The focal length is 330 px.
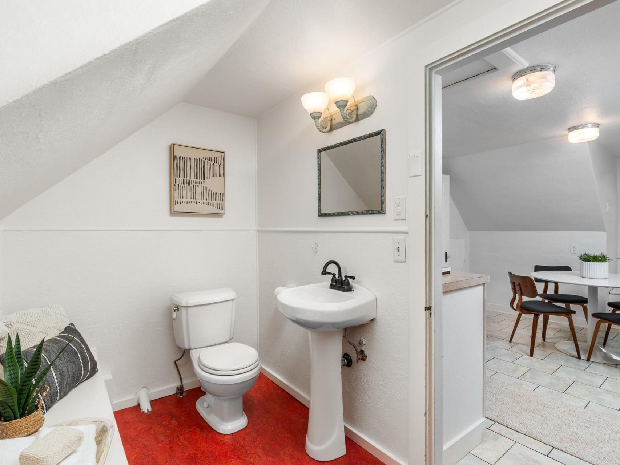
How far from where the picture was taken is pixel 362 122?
5.97 feet

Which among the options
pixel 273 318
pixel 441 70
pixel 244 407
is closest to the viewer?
pixel 441 70

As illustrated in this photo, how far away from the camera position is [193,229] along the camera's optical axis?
2.50 m

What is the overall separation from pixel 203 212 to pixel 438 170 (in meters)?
1.73

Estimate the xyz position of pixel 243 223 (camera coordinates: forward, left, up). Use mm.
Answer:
(2748, 553, 74)

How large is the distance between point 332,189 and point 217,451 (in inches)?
63.1

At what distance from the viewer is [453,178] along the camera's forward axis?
446cm

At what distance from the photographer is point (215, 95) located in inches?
91.4

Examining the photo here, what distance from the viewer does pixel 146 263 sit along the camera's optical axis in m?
2.32

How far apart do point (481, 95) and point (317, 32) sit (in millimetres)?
1398

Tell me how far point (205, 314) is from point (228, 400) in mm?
550

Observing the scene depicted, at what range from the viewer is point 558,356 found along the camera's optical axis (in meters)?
3.08

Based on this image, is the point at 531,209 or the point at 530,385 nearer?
the point at 530,385

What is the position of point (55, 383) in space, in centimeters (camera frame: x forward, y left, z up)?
(139, 107, -63)

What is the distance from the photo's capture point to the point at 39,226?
1962mm

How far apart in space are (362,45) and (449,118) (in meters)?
1.50

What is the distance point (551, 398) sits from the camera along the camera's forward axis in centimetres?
232

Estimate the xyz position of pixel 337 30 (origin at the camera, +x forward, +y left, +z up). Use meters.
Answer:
(1.57, -0.13, 0.96)

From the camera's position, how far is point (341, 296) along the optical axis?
5.99 ft

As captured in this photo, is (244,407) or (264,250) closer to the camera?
(244,407)

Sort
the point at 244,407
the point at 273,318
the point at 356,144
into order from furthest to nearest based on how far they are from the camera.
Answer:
the point at 273,318
the point at 244,407
the point at 356,144

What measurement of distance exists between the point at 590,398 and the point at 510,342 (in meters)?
1.10

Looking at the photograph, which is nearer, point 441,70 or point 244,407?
point 441,70
